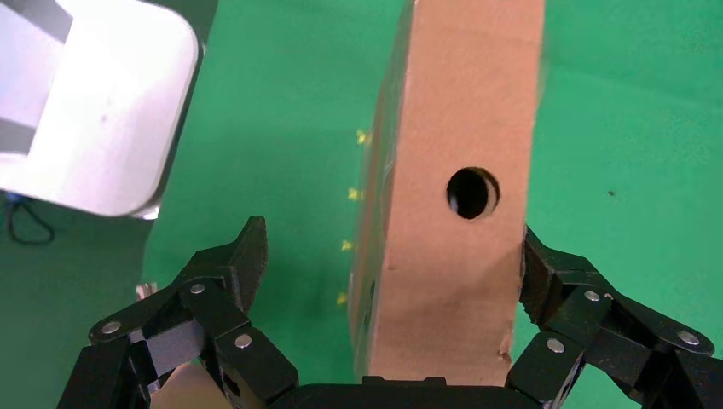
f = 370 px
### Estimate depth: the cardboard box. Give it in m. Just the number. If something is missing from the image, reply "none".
0.122

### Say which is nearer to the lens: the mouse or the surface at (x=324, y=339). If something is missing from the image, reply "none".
none

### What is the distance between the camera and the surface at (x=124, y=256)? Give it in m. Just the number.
1.069

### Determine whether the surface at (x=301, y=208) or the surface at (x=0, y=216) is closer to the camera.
surface at (x=301, y=208)

